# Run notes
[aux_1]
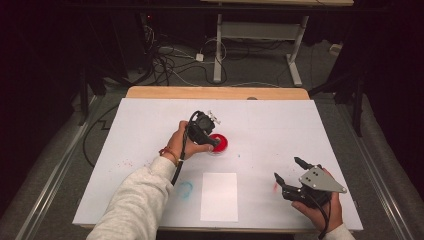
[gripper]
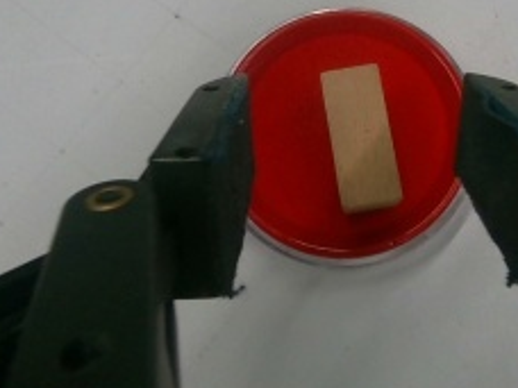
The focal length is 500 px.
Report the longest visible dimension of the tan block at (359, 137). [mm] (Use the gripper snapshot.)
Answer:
36 mm.
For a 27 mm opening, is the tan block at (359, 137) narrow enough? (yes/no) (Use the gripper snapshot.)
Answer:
Yes.
